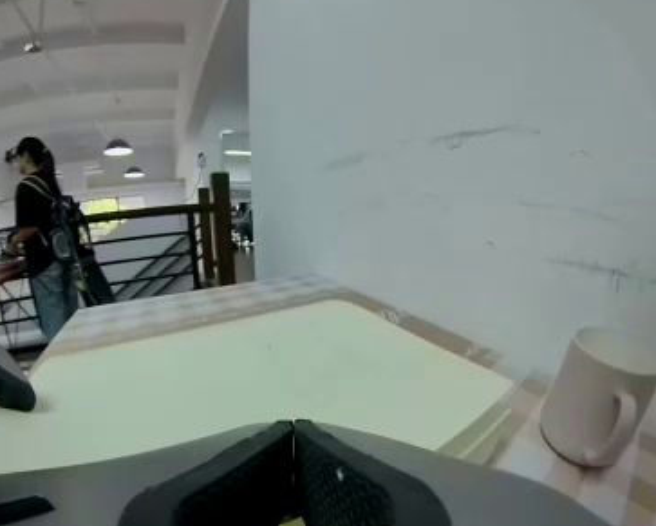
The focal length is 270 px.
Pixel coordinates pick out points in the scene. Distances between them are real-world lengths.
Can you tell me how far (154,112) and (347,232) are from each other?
597.7 centimetres

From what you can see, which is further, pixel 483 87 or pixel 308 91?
pixel 308 91

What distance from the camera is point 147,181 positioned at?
4.857m

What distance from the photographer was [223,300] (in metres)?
0.531

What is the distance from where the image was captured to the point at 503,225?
0.326 m

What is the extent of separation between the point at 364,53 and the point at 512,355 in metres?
0.589

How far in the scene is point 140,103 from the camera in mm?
4155

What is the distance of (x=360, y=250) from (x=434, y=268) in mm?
188

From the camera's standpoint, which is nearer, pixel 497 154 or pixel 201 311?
pixel 497 154

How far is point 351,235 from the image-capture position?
1.982ft

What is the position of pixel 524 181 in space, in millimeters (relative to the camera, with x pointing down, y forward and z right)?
(-100, 296, 238)

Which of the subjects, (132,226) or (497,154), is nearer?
(497,154)

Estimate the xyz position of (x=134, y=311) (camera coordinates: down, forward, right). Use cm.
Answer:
(9.2, 45.3, -38.0)

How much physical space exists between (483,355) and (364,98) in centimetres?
50.1

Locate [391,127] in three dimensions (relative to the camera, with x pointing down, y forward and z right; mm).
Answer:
(-242, 470, 116)

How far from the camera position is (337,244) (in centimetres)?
65.6

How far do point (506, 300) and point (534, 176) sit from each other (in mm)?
155

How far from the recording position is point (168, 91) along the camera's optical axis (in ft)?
14.300

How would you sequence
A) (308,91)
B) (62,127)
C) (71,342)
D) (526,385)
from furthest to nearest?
(62,127) → (308,91) → (71,342) → (526,385)

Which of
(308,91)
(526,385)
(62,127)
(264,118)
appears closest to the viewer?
(526,385)

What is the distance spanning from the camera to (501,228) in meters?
0.328

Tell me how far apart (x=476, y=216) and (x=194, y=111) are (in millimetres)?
3411

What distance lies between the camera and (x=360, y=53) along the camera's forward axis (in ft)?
1.643
